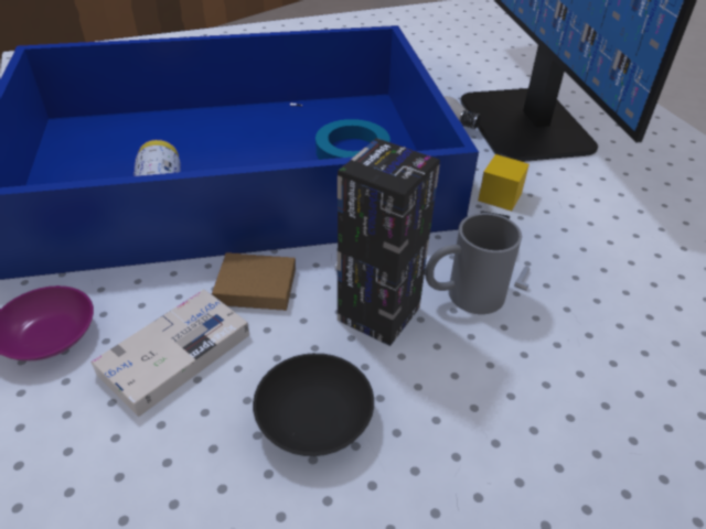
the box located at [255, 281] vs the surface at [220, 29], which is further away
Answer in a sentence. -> Ranking the box located at [255, 281] and the surface at [220, 29] by depth, the farther comes out as the surface at [220, 29].
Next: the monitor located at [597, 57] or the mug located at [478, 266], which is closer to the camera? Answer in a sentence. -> Between the monitor located at [597, 57] and the mug located at [478, 266], the lens is nearest to the mug.
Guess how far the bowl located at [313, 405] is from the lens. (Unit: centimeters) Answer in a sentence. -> The picture puts the bowl located at [313, 405] at a depth of 60.3 cm.
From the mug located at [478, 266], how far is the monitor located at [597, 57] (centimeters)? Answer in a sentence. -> In the real scene, the mug located at [478, 266] and the monitor located at [597, 57] are separated by 35.4 cm, point to point.
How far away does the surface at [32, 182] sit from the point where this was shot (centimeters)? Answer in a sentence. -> The distance from the camera to the surface at [32, 182] is 87.2 cm.
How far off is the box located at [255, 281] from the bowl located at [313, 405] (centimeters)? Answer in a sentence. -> The Euclidean distance from the bowl located at [313, 405] to the box located at [255, 281] measures 17.4 cm.
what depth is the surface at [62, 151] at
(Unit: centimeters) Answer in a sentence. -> Relative to the camera, the surface at [62, 151] sits at a depth of 93.3 cm.
